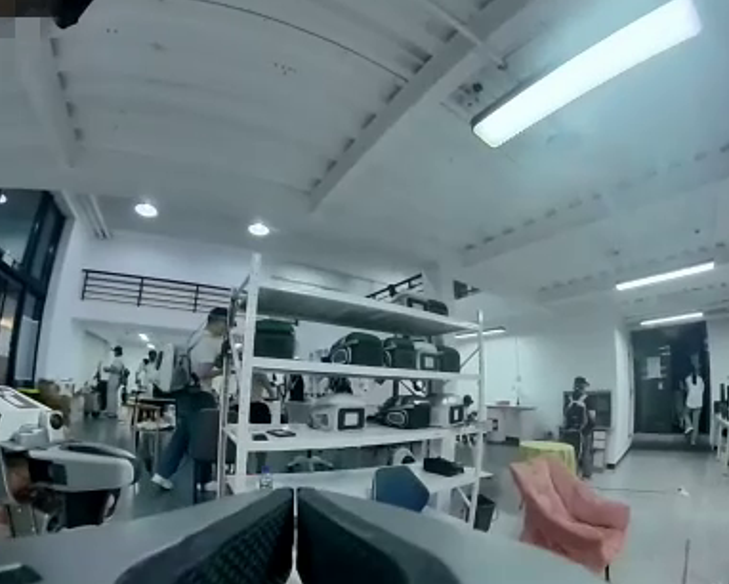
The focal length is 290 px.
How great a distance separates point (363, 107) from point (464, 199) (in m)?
1.305

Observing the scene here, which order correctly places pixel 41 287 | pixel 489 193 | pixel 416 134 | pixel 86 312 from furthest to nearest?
pixel 86 312, pixel 41 287, pixel 489 193, pixel 416 134

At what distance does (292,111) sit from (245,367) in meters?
1.566

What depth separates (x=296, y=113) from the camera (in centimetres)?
168.7

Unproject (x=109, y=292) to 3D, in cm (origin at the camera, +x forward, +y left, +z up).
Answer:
(538.7, 616.7, 24.3)

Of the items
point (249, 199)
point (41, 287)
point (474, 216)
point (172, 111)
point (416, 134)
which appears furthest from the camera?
point (41, 287)

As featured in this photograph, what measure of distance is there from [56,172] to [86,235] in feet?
19.913

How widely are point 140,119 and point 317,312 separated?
1.795 metres

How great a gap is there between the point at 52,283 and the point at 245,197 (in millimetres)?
5873

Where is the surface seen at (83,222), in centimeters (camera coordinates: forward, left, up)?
(491.4, 653.1, 205.4)

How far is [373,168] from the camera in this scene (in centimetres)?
223.8

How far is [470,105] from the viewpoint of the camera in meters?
1.673

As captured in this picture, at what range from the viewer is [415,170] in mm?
2272

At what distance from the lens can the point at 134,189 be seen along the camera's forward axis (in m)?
1.689

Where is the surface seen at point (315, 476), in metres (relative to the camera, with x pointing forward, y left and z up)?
(1.797, 0.310, -1.334)

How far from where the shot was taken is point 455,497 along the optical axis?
2700 mm

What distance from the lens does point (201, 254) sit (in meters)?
6.796

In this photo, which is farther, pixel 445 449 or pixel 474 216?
pixel 474 216

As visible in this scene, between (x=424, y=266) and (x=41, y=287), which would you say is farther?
(x=41, y=287)

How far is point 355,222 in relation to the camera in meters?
2.714

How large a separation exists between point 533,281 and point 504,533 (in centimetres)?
345.3

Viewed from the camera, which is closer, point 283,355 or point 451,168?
point 283,355

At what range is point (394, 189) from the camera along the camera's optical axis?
249.3cm
